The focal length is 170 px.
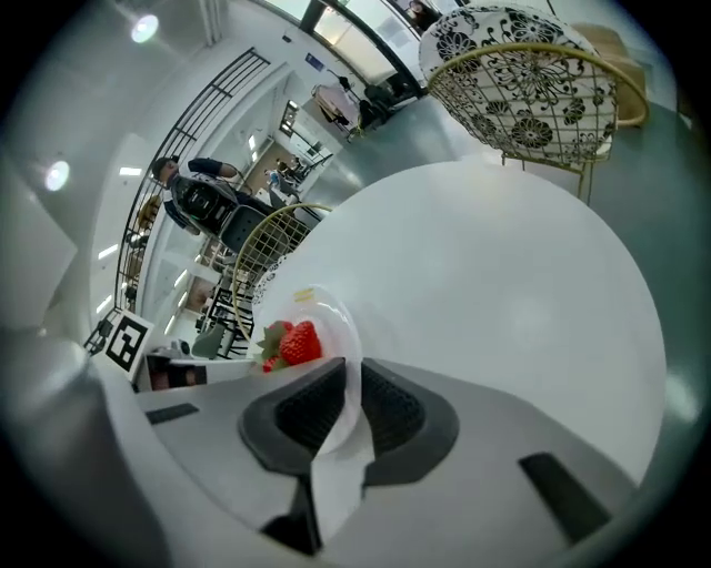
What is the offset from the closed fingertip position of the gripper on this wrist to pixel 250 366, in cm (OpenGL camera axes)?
(-10.6, -4.3, -4.9)

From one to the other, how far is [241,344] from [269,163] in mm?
5329

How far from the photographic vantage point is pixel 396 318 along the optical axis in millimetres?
129

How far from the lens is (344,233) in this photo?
0.238 metres

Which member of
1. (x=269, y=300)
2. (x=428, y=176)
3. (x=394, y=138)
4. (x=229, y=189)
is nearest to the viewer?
(x=428, y=176)

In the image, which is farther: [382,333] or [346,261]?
[346,261]

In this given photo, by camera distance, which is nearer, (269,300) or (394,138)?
(269,300)

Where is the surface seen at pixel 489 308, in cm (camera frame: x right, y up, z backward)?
(8.1, -1.8, -8.5)

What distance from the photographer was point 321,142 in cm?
408.0

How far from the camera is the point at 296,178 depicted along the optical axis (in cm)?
492.4

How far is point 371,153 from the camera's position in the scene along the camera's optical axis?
2.367 meters

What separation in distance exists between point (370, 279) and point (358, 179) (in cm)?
257.2

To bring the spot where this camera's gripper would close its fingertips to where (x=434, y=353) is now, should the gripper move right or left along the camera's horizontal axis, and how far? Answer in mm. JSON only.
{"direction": "right", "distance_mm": 59}

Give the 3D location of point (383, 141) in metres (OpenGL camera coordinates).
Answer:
(0.488, 2.265, -2.284)

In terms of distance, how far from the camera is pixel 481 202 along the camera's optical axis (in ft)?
0.365

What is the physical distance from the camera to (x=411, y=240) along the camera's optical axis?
0.151 metres

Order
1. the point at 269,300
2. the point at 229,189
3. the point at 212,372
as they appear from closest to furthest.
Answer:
the point at 212,372
the point at 269,300
the point at 229,189

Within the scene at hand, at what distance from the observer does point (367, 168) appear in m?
2.237

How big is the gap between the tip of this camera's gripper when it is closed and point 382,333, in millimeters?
40

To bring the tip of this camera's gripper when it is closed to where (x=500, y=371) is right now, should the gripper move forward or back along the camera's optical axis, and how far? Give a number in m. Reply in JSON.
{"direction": "back", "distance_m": 0.040}

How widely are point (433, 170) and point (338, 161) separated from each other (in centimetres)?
403.7

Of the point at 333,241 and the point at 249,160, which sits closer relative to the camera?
the point at 333,241

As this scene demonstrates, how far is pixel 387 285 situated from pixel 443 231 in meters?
0.068

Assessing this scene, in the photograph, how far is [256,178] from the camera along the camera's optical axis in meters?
4.367

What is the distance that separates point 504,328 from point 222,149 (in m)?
5.221

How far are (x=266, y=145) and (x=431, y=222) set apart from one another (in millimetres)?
6587

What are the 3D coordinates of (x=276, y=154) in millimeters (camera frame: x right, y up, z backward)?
(-2540, 4077, -4466)
